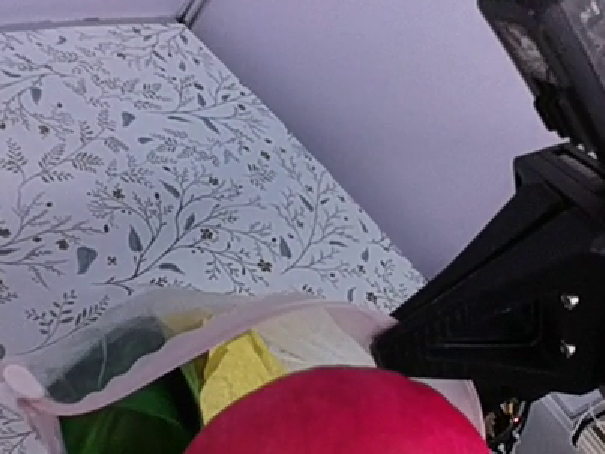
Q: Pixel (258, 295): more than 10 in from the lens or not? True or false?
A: true
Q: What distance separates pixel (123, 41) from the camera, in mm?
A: 703 mm
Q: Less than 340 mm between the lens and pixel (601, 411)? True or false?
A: false
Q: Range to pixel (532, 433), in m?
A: 0.680 m
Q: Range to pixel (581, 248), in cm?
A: 13.2 cm
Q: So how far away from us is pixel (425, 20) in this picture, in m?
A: 0.709 m
